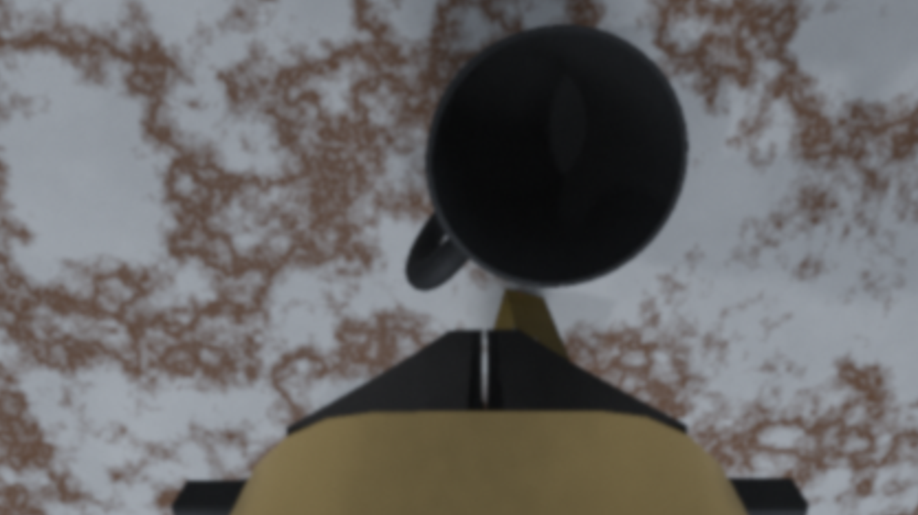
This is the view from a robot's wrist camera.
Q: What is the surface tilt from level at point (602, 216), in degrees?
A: about 87 degrees
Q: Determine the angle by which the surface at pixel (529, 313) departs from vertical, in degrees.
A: about 0 degrees
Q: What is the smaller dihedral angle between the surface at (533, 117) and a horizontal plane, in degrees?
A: about 0 degrees
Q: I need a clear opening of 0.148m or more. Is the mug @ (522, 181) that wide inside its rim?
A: no
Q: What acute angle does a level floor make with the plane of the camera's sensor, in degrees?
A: about 20 degrees
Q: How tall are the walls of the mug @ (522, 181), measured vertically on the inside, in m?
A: about 0.087m
